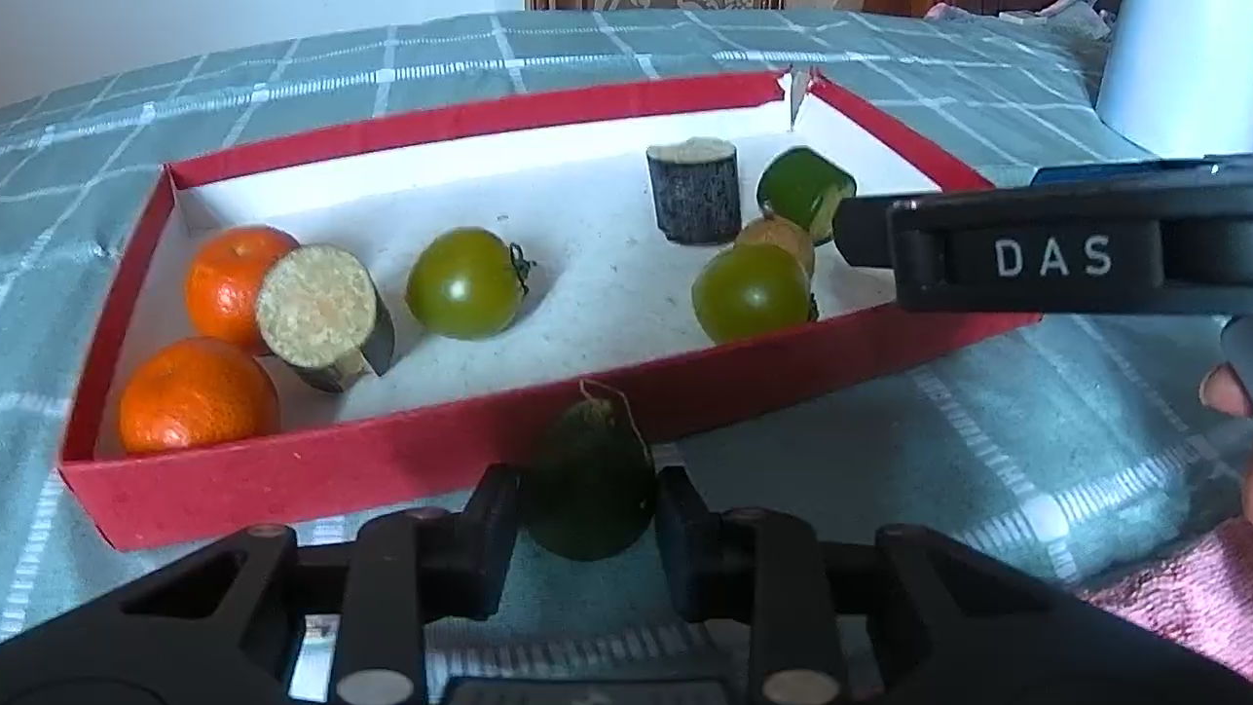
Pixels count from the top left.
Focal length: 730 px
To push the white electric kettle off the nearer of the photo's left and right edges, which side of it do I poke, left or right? left
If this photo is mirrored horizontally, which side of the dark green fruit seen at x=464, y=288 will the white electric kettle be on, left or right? left
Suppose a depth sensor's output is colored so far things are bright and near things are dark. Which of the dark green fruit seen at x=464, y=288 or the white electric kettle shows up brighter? the white electric kettle
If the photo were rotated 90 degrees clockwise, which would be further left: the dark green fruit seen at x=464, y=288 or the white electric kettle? the dark green fruit
